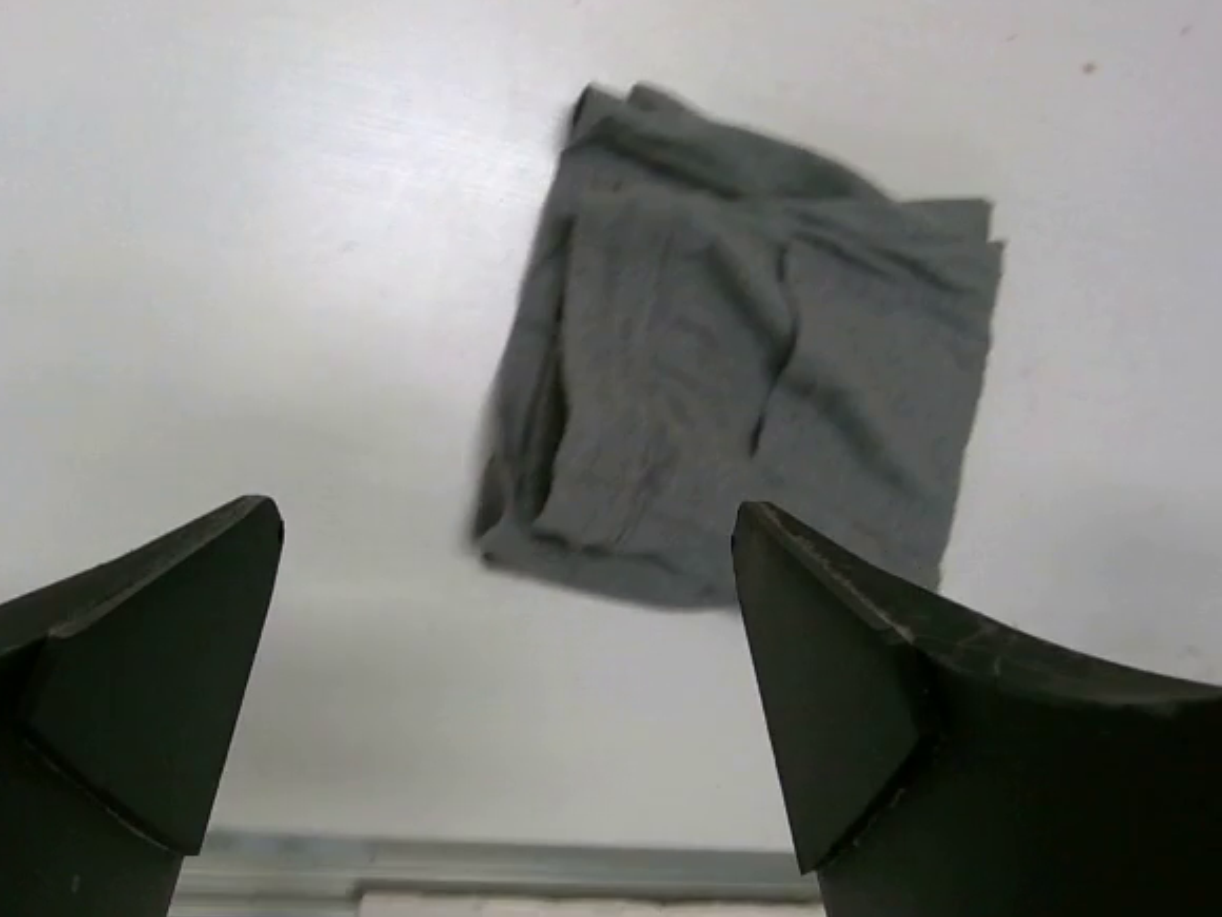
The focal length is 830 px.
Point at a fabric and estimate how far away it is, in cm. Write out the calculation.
Location: (746, 327)
Opposite edges: (690, 606), (791, 147)
Size in pixels = sqrt((791 - 690)^2 + (606 - 147)^2) = 470 px
Real size ≈ 25.1 cm
Depth = focal length * real size / size in pixels = 830 * 25.1 / 470 = 44.3 cm
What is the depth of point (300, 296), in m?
0.395
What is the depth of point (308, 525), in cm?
40.4
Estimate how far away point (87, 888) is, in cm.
9.0
